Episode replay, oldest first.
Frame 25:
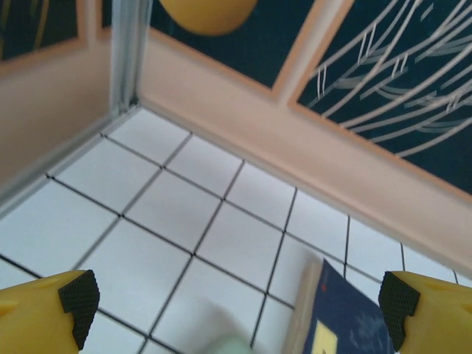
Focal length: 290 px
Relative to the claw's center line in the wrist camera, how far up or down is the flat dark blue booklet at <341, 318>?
21.8 cm down.
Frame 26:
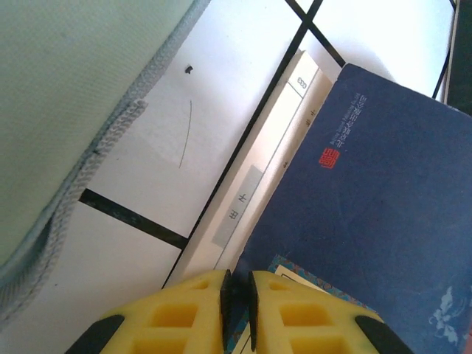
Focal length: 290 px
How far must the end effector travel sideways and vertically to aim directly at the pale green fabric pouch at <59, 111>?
2.8 cm to the left, then 6.2 cm up.
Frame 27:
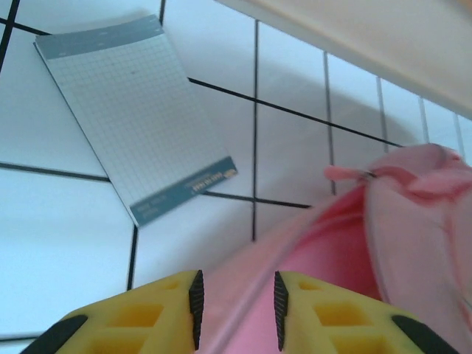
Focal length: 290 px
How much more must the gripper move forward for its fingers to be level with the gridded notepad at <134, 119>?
15.3 cm.
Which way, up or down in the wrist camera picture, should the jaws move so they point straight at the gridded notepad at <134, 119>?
Up.
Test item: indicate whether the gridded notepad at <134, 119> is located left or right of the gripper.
Left.
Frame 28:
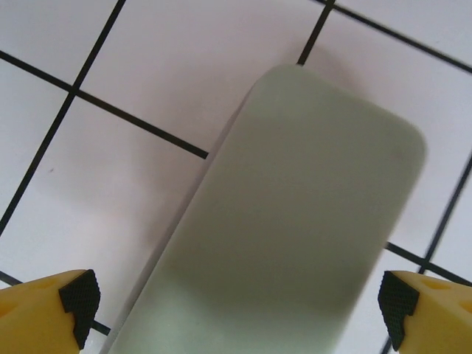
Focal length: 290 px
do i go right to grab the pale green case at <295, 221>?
Yes.
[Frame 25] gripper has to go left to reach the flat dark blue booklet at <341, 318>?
No.
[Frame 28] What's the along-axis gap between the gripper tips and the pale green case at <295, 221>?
1.5 cm.
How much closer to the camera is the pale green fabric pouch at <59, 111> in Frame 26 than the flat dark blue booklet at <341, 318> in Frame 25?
28.7 cm.
